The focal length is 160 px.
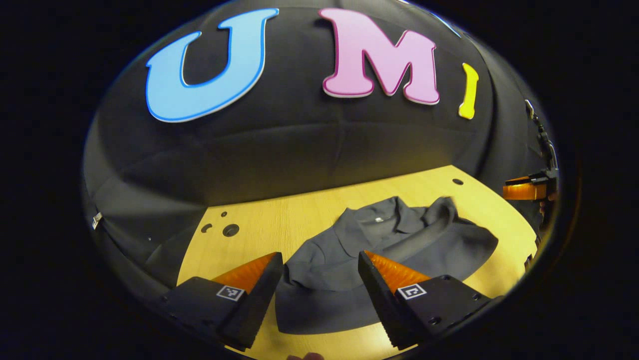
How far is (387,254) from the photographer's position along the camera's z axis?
0.269m

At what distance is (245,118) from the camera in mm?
280

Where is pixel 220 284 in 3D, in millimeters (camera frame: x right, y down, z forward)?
(-59, 69, 63)

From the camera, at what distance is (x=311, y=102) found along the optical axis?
0.292 m

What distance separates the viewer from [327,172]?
45.1 centimetres

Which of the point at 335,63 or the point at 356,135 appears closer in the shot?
the point at 335,63

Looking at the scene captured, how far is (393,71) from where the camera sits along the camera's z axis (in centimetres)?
25.0

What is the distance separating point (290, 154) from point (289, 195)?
0.588ft

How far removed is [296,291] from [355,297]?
0.332ft

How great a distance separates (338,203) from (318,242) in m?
0.166

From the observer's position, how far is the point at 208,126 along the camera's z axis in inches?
10.34

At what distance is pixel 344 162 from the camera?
1.426ft

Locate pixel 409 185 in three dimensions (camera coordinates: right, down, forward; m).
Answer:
(0.313, 0.007, 0.493)

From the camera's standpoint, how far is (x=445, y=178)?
49.5 centimetres

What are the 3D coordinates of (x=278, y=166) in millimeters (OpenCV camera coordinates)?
(-102, -48, 398)

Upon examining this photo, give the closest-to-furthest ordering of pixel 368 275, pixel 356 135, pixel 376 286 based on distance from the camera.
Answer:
pixel 376 286 < pixel 368 275 < pixel 356 135

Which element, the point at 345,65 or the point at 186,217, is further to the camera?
the point at 186,217

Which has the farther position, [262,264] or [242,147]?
[242,147]

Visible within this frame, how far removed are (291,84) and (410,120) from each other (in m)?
0.325

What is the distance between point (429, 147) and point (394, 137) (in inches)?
7.30

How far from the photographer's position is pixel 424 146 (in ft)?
1.455

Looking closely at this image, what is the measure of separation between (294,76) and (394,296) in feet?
1.218

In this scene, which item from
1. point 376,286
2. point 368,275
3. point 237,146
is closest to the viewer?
point 376,286
